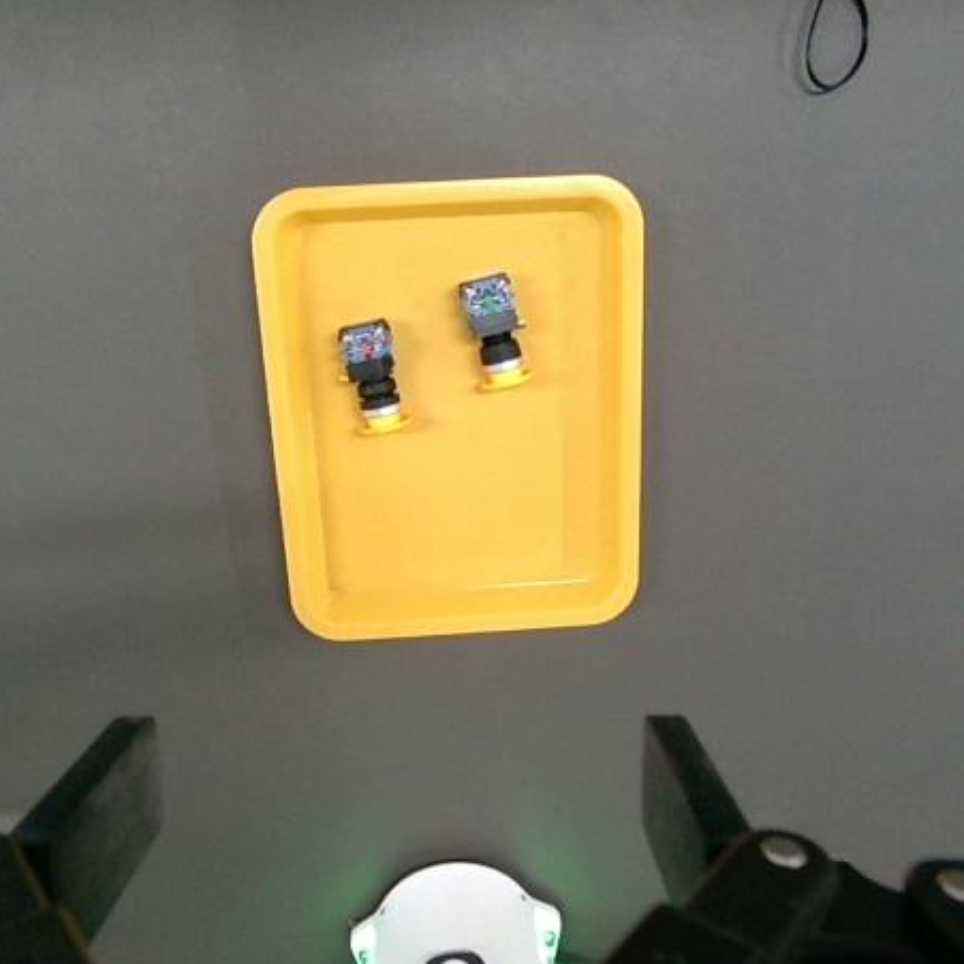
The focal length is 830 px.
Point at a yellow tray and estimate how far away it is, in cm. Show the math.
Position in the image: (484, 516)
Opposite edges: (445, 183), (469, 631)
Size in pixels = √((469 − 445)² + (631 − 183)²) = 449 px
Physical size ≈ 33.3 cm
Depth = focal length × physical size / size in pixels = 830 × 33.3 / 449 = 61.6 cm
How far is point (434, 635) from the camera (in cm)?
67.4
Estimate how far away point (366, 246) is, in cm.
58.5
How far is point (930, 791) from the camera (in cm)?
73.5
